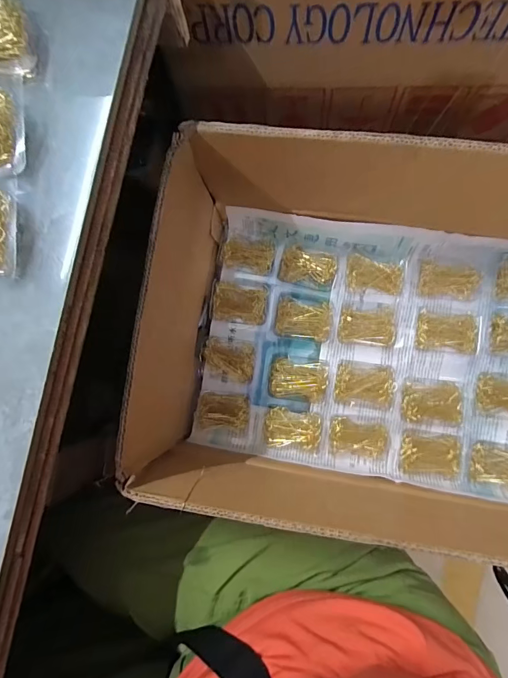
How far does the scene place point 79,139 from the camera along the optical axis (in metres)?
0.26

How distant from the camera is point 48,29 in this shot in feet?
0.86

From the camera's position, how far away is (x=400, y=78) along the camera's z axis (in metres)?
0.37

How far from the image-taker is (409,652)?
0.942 ft

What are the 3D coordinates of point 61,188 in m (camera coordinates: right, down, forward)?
(-0.131, -0.102, 0.256)

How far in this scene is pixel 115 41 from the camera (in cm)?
26.1

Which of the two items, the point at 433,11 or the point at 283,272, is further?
the point at 283,272

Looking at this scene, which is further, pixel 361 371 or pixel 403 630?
pixel 361 371

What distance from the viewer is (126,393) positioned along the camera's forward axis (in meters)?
0.31

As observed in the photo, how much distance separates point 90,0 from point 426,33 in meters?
0.27

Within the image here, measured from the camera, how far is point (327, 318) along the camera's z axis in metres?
0.48

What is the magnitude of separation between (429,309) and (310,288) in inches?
6.33

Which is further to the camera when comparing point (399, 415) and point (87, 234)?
point (399, 415)

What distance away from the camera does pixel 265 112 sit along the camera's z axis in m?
0.42

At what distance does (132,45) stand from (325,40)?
179 mm

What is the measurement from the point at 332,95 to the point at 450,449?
1.416 feet

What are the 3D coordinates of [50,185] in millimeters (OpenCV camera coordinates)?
(-138, -104, 254)

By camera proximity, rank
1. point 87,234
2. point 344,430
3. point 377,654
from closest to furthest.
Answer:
1. point 87,234
2. point 377,654
3. point 344,430

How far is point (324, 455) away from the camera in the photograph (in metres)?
0.48

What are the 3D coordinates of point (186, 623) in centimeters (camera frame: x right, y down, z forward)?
(-6.9, 29.5, 37.5)

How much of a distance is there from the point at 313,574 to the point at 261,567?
5.4 cm

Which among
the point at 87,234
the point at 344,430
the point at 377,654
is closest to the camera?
the point at 87,234

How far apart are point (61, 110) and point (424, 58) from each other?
1.054 ft
